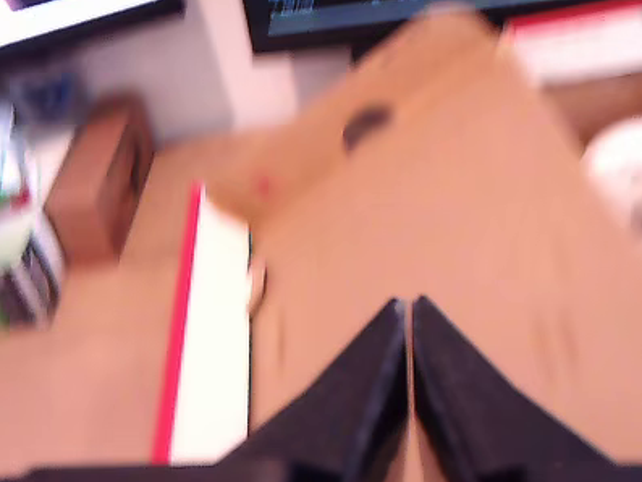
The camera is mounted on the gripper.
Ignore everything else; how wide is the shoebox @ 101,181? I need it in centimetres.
5.8 cm
